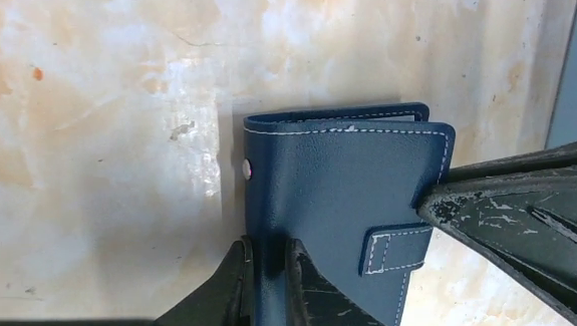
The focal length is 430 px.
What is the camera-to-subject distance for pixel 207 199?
140 mm

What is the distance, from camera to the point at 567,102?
0.813 feet

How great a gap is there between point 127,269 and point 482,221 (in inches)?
4.76

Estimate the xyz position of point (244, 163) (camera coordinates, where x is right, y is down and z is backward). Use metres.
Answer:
(-0.015, 0.000, -0.142)

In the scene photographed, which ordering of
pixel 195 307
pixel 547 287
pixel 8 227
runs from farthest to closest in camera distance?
pixel 547 287 > pixel 8 227 > pixel 195 307

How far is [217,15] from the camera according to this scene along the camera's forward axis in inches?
5.16

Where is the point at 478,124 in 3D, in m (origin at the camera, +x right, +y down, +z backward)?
(0.092, -0.018, -0.216)

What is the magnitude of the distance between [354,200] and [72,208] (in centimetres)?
9.0

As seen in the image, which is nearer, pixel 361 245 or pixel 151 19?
pixel 151 19

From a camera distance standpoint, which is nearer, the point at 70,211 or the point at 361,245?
the point at 70,211

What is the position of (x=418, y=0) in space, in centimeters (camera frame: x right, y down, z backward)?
(5.1, -6.4, -17.7)

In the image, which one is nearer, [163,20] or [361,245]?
[163,20]

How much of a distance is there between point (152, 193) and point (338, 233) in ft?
0.22

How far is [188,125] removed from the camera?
132mm

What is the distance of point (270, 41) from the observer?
0.14m

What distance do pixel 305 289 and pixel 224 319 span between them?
0.02 metres

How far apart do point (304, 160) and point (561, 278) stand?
100 mm

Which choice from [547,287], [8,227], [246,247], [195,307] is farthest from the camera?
[547,287]

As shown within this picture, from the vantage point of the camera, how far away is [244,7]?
136 mm

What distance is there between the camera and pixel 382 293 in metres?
0.17

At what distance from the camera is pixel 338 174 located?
0.478 feet

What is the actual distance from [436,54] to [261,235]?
11.0 cm

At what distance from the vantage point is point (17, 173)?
0.11 meters
